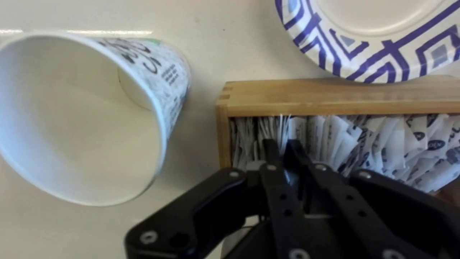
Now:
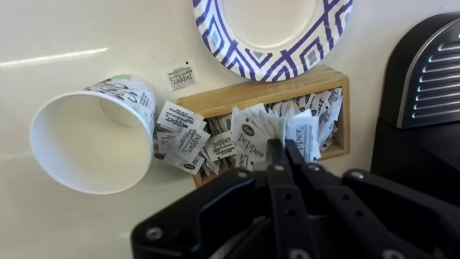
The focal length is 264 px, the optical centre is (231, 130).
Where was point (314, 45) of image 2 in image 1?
[447, 37]
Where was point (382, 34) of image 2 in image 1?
out of view
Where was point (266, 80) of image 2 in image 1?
[356, 78]
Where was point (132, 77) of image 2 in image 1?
[163, 43]
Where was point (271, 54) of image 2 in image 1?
[366, 43]
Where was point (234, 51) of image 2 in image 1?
[315, 28]
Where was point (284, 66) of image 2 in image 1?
[389, 63]
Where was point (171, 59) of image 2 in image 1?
[221, 28]
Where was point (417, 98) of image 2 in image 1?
out of view
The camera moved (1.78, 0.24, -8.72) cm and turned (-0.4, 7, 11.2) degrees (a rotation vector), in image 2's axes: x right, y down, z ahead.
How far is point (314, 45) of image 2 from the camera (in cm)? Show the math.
In image 1: (447, 37)
Lens distortion: small
Without the rotation = (447, 37) rotated by (0.4, -7, -11.2) degrees = (379, 8)
Disparity in x = 379 - 314 = 65 px
Pixels from centre = 379 - 231 = 148 px
Depth = (focal length · move right - pixels from centre · move ahead) / disparity = (264 · 1.78 - 148 · (-8.72)) / 65 = (469.92 - (-1290.56)) / 65 = 1760.48 / 65 = 27.1 cm
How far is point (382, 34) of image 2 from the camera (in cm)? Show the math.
In image 1: out of view, so can't triangulate
Depth by eye ≈ 30.5 cm
